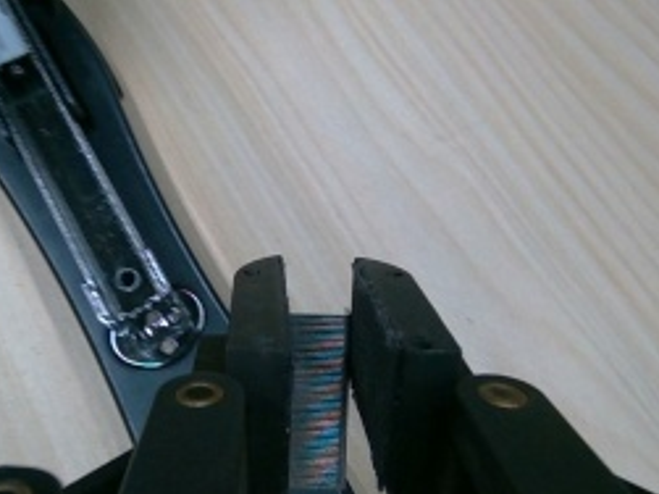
nearer to lens (the open magazine channel @ (69, 193) / the spot at pixel (563, 258)):
The open magazine channel @ (69, 193)
the round rivet @ (153, 332) z distance from camera:
0.158 metres
closer to camera (the spot at pixel (237, 453) vs the spot at pixel (263, 35)):
The spot at pixel (237, 453)
camera-to-spot at pixel (392, 458) distance:
0.077 metres
the spot at pixel (77, 11) depth from viewpoint:
0.210 metres
est. distance the round rivet @ (153, 332) to the open magazine channel @ (69, 193):
0.048 metres
3D dist the spot at pixel (77, 11) to the spot at pixel (563, 258):
0.197 metres
farther item, the spot at pixel (557, 432) vs the spot at pixel (295, 35):
The spot at pixel (295, 35)
